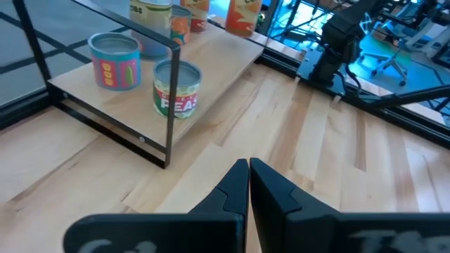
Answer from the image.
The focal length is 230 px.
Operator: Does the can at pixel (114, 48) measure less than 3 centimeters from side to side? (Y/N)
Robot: N.
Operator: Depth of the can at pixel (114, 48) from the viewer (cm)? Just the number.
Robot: 31.6
